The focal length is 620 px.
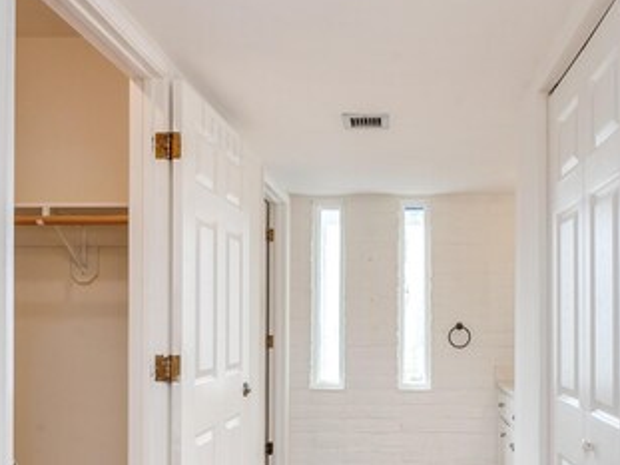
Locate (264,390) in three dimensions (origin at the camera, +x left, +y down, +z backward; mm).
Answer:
(313, 1114, -4339)

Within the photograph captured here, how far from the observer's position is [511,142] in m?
3.37

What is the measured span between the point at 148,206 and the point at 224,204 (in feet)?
1.79

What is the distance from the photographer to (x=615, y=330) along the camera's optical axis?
152 cm

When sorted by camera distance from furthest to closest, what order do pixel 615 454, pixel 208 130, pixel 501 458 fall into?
pixel 501 458 → pixel 208 130 → pixel 615 454

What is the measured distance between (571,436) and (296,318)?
3.07 meters

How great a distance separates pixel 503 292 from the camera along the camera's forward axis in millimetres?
4654

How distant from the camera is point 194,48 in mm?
2317

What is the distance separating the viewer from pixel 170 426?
2.23 metres

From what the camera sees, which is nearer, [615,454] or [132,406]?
[615,454]

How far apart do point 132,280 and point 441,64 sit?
53.7 inches

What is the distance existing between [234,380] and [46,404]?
32.7 inches

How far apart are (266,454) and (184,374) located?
258 centimetres

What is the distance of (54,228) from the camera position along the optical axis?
2.88 metres

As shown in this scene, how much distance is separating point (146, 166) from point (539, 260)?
4.81 ft

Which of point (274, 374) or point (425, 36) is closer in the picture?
point (425, 36)

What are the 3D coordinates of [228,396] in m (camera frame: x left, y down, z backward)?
(0.36, 0.73, -2.76)

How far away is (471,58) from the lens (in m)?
2.28

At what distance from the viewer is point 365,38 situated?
2.16 m

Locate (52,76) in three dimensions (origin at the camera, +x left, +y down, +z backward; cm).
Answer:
(108, -64, -288)

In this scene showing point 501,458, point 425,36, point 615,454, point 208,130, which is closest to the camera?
point 615,454

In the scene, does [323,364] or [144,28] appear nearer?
[144,28]

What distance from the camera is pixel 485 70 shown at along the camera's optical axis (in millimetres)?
2387
